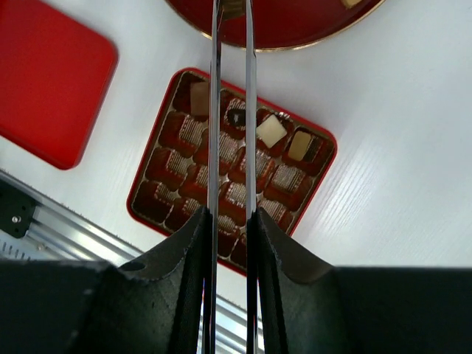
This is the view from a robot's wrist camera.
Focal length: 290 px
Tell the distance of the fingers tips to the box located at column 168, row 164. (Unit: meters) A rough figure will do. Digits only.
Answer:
0.22
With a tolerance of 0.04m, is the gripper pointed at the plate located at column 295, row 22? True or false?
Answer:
false
